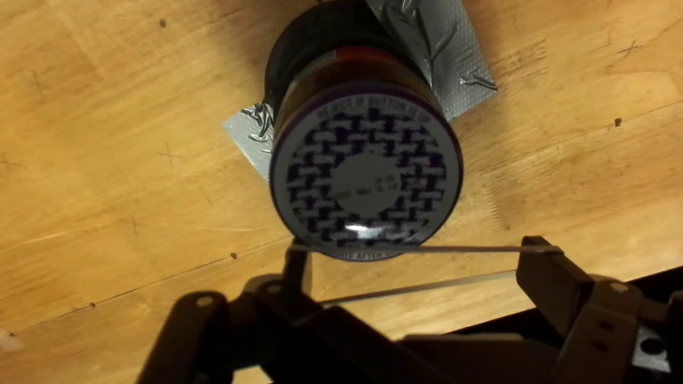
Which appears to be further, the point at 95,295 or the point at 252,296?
the point at 95,295

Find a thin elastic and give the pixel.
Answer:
(469, 249)

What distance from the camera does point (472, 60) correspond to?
24.4 cm

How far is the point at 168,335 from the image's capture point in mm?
94

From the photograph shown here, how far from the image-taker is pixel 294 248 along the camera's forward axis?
14.3 centimetres

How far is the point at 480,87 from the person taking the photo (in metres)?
0.252

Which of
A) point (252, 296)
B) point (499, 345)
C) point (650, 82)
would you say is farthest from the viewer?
point (650, 82)

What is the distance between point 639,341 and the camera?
0.369 ft

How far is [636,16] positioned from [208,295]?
281mm

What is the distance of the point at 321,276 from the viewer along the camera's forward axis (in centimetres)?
32.5

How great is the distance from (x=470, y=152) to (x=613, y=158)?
0.337ft

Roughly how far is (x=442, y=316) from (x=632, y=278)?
16.1cm

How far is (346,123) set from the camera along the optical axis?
5.13 inches

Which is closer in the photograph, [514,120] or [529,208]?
[514,120]

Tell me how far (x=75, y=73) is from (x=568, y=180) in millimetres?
338

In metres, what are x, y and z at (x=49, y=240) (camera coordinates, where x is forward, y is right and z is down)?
(0.300, -0.225, 0.036)

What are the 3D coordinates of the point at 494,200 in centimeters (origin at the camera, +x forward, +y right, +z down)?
(29.3, 11.2, 0.5)

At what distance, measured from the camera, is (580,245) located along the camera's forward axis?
31.4 centimetres
